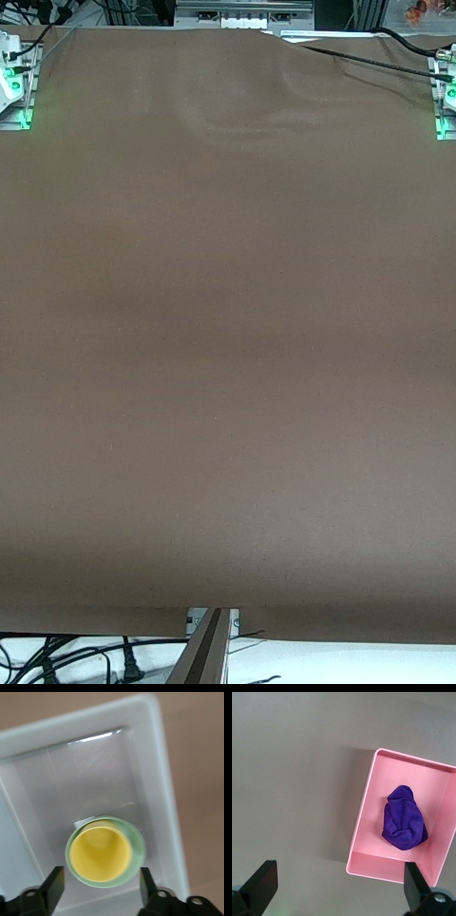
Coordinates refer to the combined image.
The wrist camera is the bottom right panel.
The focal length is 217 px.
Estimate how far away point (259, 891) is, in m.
0.122
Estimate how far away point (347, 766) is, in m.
0.585
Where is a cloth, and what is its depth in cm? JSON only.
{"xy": [403, 826], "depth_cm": 57.5}
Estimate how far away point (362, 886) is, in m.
0.671
